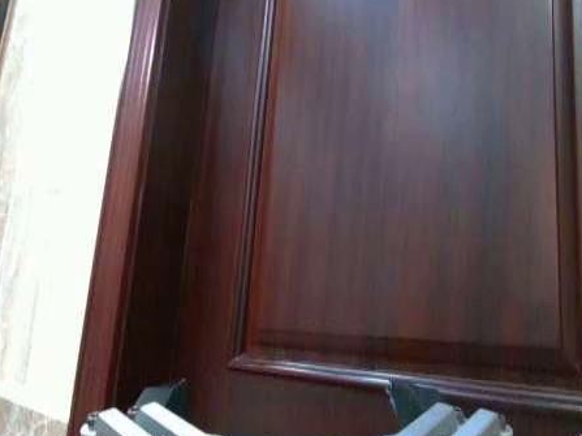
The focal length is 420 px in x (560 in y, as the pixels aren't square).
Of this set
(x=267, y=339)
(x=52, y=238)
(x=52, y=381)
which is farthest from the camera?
(x=52, y=238)

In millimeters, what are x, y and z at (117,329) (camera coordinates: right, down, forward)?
(-239, 115, 564)

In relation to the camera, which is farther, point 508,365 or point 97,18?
point 97,18

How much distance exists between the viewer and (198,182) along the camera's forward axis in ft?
2.266

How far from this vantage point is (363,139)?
54.4 centimetres

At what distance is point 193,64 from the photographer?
2.339 ft

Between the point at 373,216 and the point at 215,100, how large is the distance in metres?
0.337

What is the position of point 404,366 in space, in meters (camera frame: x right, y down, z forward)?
(0.120, 0.118, 0.450)

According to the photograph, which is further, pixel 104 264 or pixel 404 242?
pixel 104 264

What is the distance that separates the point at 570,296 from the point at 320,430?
26.9 cm

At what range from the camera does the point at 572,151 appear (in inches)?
16.35

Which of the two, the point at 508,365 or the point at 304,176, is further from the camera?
the point at 304,176

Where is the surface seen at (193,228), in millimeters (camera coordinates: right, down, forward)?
(-157, 12, 671)

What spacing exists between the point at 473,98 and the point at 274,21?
333 mm

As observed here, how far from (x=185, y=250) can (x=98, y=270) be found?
5.23 inches

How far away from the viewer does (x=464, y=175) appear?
1.527ft

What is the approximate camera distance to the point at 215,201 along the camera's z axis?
0.661 m

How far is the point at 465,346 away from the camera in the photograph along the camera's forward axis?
0.423 metres

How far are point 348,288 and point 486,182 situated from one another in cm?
17.1

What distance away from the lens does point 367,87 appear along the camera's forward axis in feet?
1.836

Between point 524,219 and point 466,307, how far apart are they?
0.274ft

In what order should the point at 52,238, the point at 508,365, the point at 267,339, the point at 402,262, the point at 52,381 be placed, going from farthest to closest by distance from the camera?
the point at 52,238 > the point at 52,381 > the point at 267,339 > the point at 402,262 > the point at 508,365

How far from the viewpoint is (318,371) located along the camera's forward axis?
0.498 m
